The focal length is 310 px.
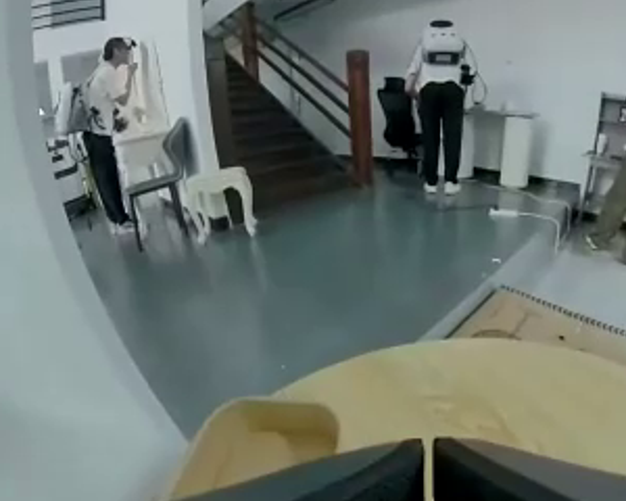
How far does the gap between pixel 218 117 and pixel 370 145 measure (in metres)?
1.510

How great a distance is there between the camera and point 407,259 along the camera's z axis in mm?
1543

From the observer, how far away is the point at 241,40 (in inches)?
168.06

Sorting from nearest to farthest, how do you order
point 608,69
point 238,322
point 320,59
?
1. point 238,322
2. point 608,69
3. point 320,59

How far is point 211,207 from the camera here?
2.401m

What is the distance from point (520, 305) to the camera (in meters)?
1.149

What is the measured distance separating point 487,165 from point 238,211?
2825 mm

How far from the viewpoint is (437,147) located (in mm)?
2603

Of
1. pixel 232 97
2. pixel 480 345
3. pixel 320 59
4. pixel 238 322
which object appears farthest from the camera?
pixel 320 59

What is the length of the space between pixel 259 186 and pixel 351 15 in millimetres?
3070

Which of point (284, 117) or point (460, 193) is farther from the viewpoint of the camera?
point (284, 117)

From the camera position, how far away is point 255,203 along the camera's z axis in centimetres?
273.0

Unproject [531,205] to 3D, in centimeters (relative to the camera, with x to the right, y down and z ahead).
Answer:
(173.1, -42.2, 215.5)

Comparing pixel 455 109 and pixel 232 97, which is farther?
pixel 232 97

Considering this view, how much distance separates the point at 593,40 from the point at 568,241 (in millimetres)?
2105

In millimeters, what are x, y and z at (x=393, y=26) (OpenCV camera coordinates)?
(835, -2927, 3630)

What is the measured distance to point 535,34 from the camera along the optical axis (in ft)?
7.977

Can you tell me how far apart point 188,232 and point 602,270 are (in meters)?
3.049

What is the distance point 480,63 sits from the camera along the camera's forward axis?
3.003 meters

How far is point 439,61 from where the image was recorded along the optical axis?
2193 millimetres

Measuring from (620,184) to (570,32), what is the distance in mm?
1789

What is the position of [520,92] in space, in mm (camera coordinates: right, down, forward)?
(2094, -1812, 2772)

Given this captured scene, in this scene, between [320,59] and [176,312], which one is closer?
[176,312]
